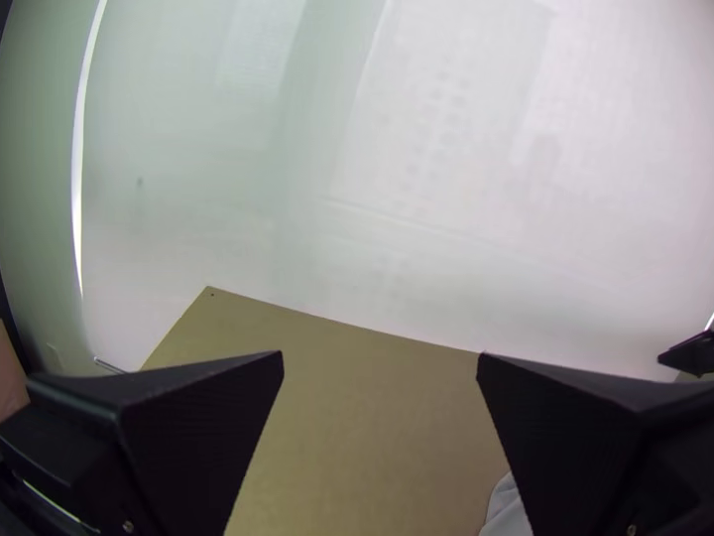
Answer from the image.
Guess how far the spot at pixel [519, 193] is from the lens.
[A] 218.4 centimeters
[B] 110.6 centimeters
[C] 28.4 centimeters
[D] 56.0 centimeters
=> D
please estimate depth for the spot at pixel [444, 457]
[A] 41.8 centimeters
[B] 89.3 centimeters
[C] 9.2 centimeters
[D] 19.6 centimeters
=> A
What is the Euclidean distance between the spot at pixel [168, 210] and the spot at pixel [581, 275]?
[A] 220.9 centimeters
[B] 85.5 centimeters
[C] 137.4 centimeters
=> B
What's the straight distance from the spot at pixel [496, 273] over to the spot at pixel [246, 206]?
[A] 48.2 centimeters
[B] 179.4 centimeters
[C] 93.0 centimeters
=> A
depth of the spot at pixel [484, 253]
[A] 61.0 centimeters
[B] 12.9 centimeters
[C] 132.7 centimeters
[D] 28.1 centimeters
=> A
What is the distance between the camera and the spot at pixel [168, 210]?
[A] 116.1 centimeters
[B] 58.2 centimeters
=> B
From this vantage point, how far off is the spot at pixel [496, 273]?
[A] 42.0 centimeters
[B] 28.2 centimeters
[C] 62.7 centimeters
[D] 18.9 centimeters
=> C
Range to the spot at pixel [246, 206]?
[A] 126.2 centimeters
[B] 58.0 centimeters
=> B
